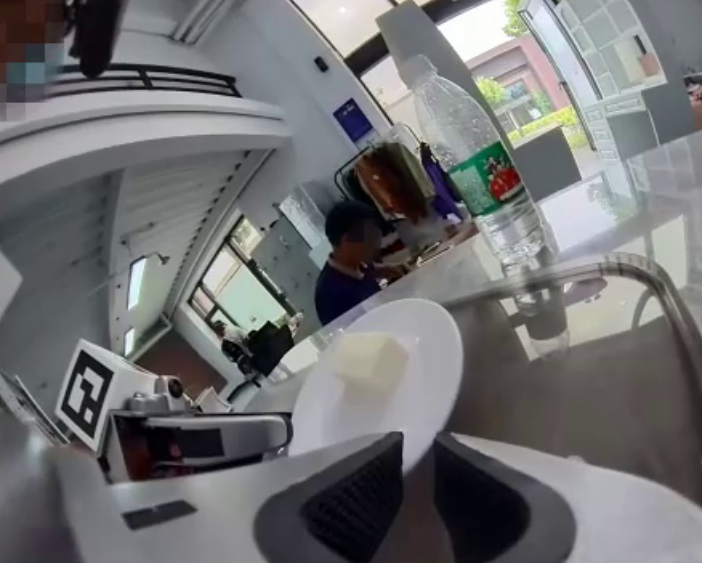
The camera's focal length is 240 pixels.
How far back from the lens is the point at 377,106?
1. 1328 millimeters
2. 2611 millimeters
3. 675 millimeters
2
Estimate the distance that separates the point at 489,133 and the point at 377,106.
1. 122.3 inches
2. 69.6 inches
1
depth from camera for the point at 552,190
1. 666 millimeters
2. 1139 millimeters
2
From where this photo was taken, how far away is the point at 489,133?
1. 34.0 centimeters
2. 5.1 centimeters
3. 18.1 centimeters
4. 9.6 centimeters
3
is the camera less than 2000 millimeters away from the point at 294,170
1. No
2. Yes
1
